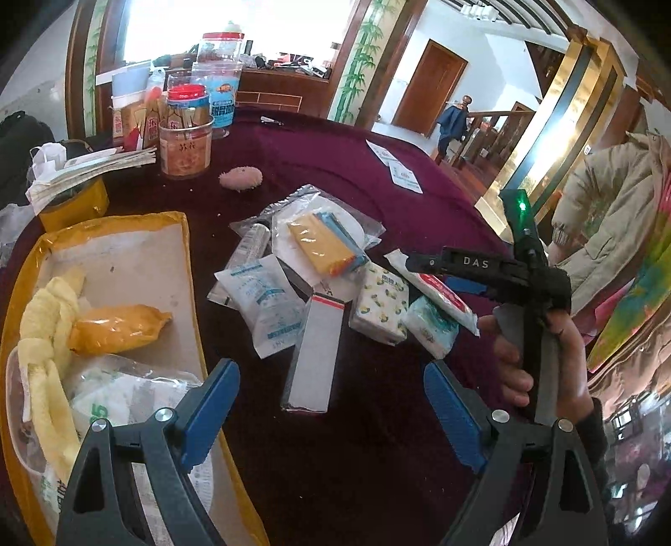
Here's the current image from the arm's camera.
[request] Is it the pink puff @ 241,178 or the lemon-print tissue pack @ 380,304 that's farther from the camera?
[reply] The pink puff, by depth.
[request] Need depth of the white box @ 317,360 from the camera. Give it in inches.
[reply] The depth is 6.9in.
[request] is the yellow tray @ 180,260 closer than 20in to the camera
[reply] yes
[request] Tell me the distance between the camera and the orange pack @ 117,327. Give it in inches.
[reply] 4.9in from the camera.
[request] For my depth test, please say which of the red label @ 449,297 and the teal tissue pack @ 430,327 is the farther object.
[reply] the red label
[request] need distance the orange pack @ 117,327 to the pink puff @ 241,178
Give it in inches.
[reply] Around 9.7in, point to point.
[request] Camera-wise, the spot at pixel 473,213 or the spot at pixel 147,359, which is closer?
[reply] Pretty sure it's the spot at pixel 147,359.
